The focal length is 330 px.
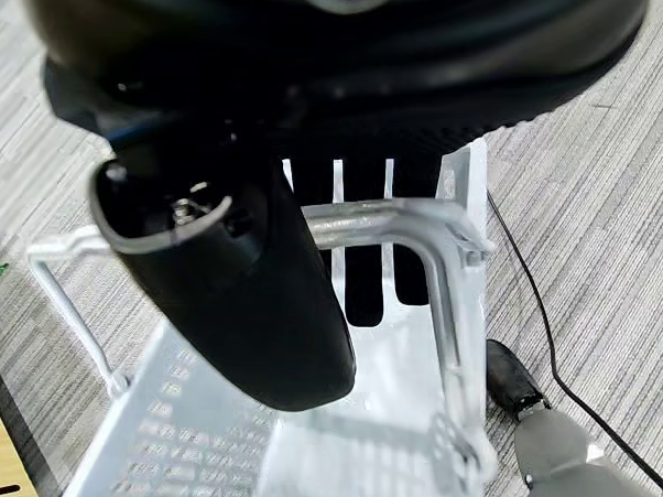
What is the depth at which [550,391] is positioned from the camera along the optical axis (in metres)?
0.536

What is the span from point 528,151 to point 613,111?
174mm

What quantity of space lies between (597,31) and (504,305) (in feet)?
2.088

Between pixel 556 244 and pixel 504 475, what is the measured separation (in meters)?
0.408

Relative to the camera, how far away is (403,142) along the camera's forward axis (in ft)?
0.232

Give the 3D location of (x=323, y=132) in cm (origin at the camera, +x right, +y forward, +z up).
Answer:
(-0.1, 6.0, 2.1)

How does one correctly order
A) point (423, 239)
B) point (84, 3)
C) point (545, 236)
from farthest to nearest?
point (545, 236) → point (423, 239) → point (84, 3)

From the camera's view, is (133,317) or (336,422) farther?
(133,317)

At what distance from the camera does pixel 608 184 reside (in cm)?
61.5

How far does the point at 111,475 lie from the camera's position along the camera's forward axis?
0.225 metres

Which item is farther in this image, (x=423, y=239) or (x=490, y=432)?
(x=490, y=432)

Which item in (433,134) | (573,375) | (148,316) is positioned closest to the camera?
(433,134)

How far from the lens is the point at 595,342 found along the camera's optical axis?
542 millimetres

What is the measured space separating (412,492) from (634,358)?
17.62 inches

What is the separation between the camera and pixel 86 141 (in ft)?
4.014

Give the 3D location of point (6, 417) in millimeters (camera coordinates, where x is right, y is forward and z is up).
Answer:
(-808, 812, -418)

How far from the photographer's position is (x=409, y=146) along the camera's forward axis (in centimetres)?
7.4

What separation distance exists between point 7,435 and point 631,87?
1.518 metres

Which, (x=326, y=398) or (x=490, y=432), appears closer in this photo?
(x=326, y=398)

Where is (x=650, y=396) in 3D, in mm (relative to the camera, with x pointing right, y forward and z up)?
(495, 492, -229)

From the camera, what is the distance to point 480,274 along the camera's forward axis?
0.387 ft

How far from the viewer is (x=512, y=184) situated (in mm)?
674
